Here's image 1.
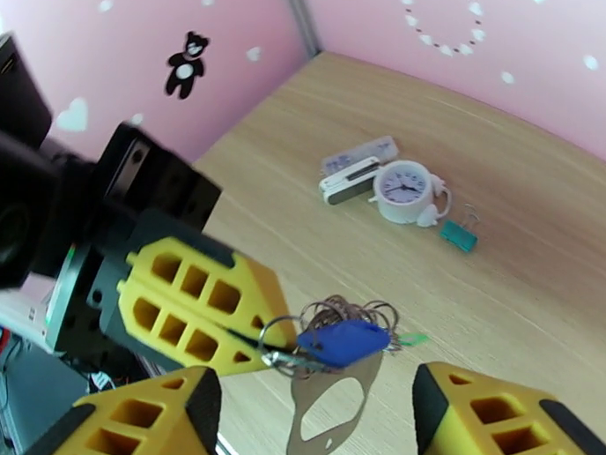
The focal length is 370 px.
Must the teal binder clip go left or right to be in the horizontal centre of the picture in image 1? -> left
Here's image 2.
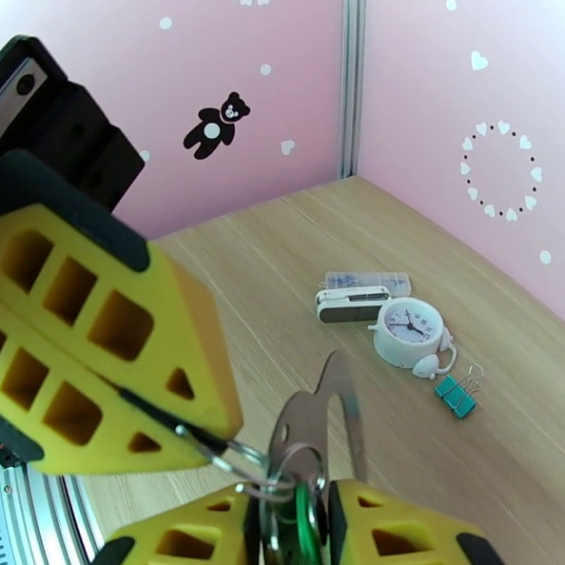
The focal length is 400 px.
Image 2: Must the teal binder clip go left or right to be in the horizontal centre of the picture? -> left
